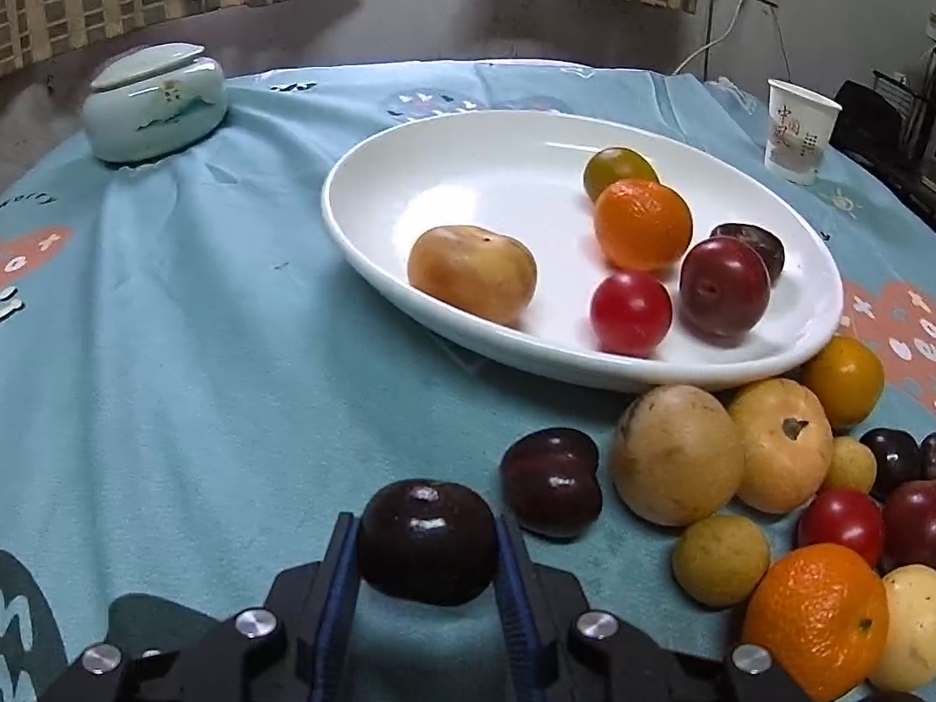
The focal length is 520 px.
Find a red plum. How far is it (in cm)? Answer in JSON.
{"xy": [723, 286], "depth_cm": 17.0}
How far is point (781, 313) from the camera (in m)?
0.201
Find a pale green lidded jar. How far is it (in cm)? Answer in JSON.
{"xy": [155, 102], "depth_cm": 33.3}
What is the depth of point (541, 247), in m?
0.239
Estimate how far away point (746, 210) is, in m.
0.255
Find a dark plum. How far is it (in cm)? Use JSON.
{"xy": [426, 543], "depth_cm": 10.6}
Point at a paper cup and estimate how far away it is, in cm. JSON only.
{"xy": [799, 131], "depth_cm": 31.8}
